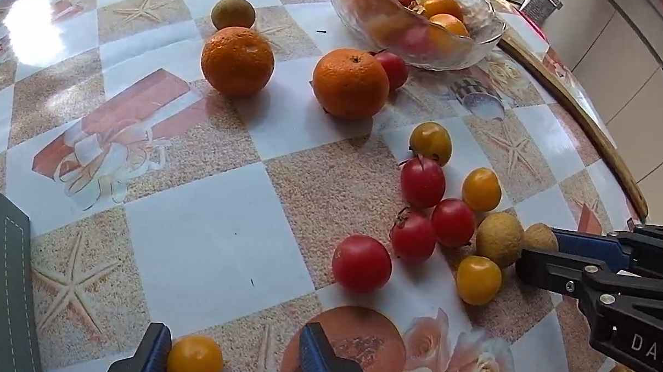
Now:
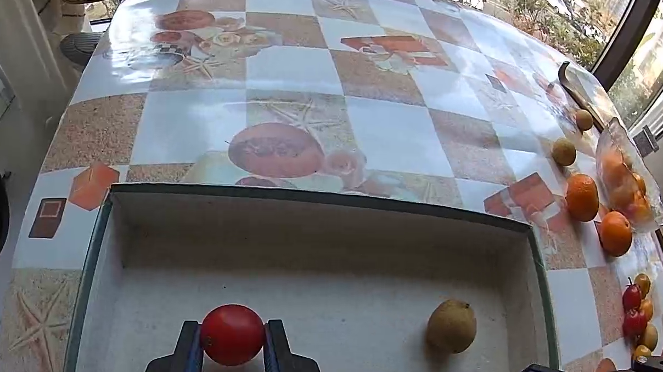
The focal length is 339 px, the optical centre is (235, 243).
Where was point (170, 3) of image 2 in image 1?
out of view
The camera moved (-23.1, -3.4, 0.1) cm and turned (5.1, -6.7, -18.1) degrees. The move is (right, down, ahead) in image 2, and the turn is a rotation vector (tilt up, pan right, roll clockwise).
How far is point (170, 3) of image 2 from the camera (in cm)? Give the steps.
Match in image 1: out of view, so can't triangulate
Depth ≈ 26.7 cm
